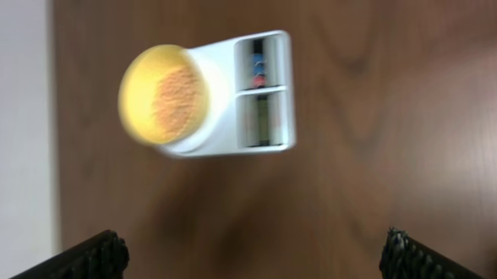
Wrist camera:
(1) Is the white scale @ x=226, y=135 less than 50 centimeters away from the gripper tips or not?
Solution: Yes.
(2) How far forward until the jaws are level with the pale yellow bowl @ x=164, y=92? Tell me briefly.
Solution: Looks like 29.8 centimeters.
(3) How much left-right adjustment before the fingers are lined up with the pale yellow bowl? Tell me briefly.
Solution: About 12.4 centimeters to the left, I think.
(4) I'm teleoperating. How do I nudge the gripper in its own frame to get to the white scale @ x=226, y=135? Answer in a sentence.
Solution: The gripper should go 3.8 centimeters to the left, 6.4 centimeters down and 25.8 centimeters forward.
